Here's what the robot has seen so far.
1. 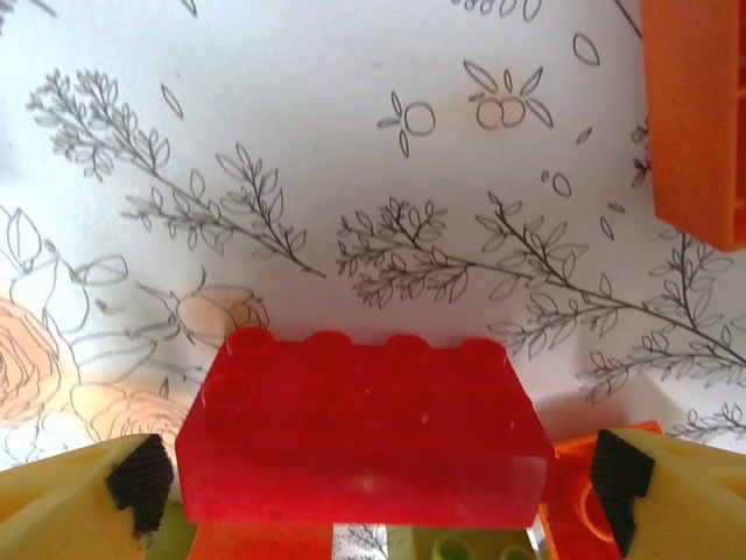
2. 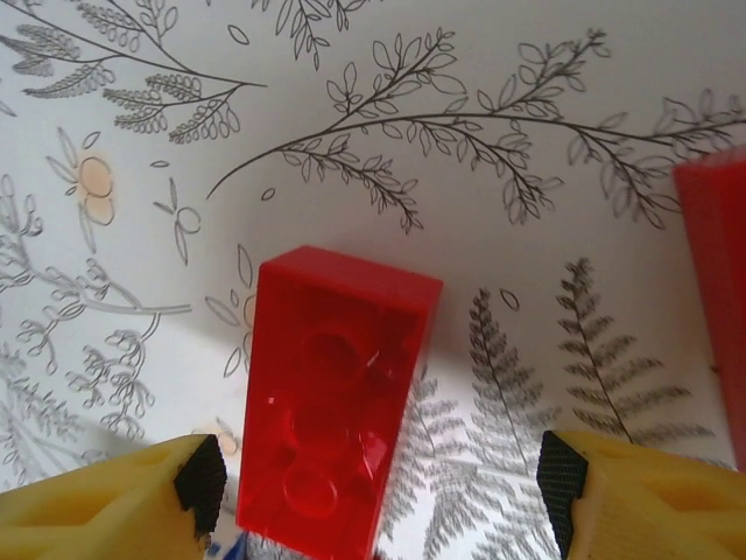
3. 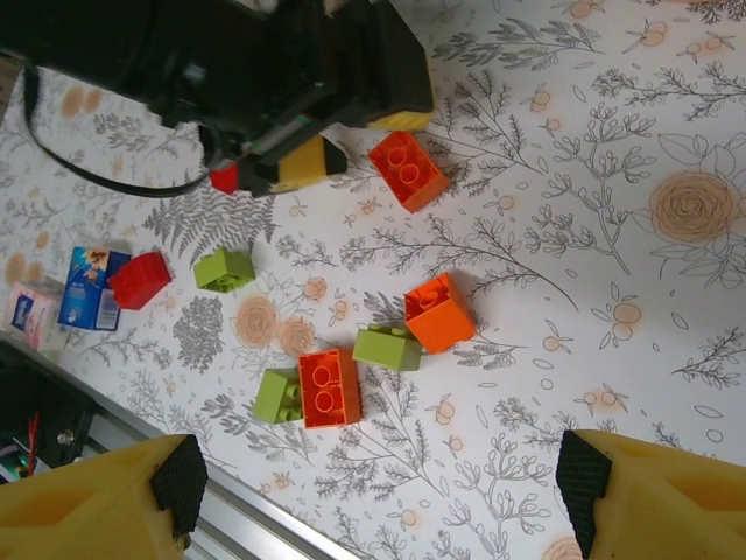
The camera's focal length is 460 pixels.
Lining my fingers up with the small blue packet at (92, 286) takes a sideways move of 0.252 m left.
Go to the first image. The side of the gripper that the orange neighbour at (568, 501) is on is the right.
